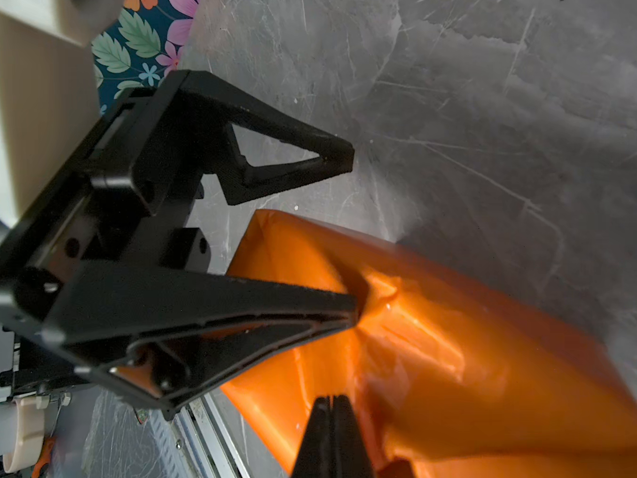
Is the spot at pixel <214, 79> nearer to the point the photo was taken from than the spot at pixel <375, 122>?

yes

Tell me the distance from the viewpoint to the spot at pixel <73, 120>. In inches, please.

~4.2 inches

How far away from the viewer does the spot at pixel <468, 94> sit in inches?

~8.3 inches

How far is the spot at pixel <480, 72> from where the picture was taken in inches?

~8.1 inches

